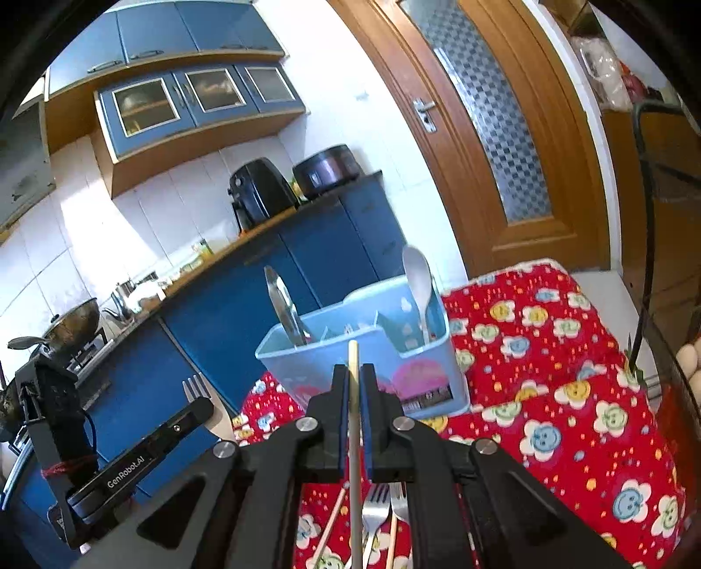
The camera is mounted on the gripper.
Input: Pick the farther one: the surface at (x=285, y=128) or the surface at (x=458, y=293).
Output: the surface at (x=285, y=128)
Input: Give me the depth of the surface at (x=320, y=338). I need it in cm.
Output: 30.6cm
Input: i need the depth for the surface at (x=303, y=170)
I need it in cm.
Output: 117.6cm
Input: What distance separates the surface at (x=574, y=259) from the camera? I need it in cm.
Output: 100.5cm
